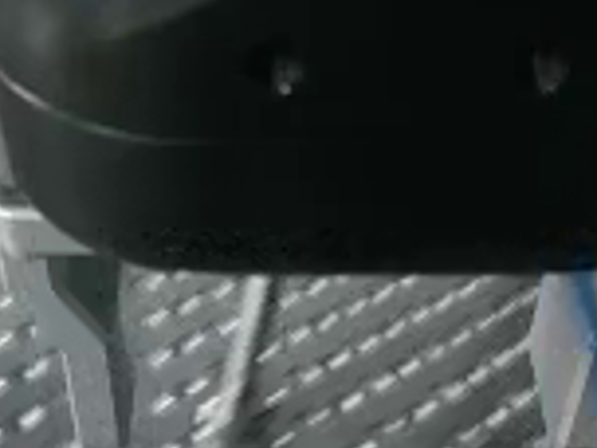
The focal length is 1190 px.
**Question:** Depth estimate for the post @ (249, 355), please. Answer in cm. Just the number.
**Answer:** 27.5

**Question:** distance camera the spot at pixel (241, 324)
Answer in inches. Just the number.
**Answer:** 10.7

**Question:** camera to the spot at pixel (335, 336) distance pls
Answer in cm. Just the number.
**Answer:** 33.0

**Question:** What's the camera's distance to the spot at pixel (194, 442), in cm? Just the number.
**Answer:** 27.2

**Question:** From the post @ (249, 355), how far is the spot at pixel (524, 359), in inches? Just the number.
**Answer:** 4.0

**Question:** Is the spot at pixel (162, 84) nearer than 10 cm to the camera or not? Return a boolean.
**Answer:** true

